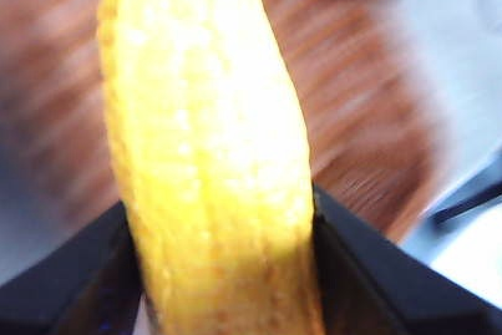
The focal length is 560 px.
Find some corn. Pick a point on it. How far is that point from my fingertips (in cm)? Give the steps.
Where the fingertips would meet: pixel (227, 205), depth ≈ 13.3 cm
Corn: pixel (204, 152), depth ≈ 11.0 cm
Forward = object depth − fingertip depth = 11.0 − 13.3 = -2.3 cm
Right of the fingertips ≈ -0.4 cm
Down from the fingertips ≈ -1.5 cm
Total distance = √(forward² + right² + down²) = √((-2.3)² + (-0.4)² + (-1.5)²) = 2.8 cm
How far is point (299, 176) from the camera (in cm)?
11.8
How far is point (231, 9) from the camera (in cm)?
11.4
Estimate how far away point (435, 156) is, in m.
0.359
